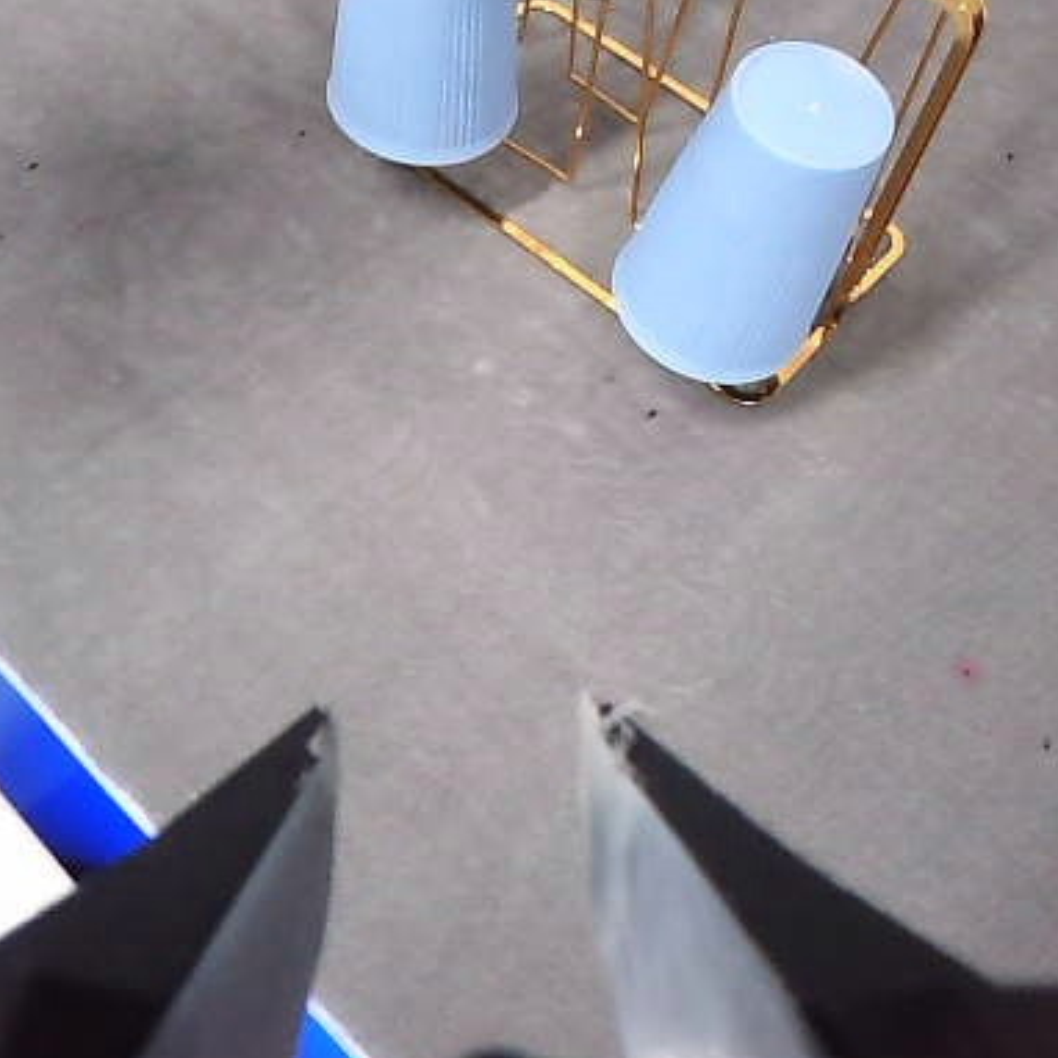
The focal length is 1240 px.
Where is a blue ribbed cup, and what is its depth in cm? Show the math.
Location: (419, 92)
Edge pixels: (339, 1), (513, 1)
Size in the image = 513 - 339 = 174 px
True size ≈ 6.8 cm
Depth = focal length · true size / size in the image = 1240 · 6.8 / 174 = 48.5 cm
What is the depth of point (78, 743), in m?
0.438
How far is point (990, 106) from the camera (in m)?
0.615
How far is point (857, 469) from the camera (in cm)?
51.5
